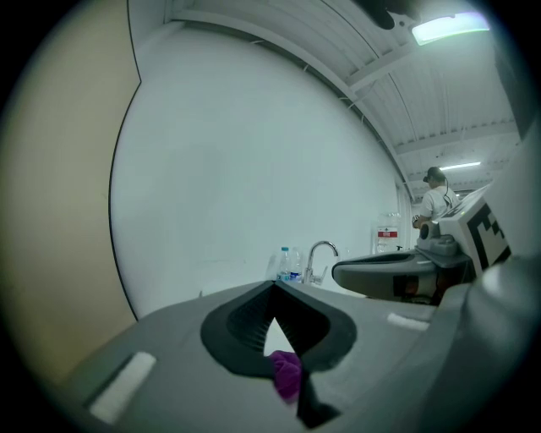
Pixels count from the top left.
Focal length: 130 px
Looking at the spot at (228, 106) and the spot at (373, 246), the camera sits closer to the spot at (228, 106).
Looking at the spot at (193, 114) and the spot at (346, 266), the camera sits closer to the spot at (346, 266).
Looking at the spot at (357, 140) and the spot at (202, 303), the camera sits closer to the spot at (202, 303).
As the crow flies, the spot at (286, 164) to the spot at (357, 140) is 132 centimetres.
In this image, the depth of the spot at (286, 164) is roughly 67 centimetres.
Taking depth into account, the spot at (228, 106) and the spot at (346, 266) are 81 centimetres apart.
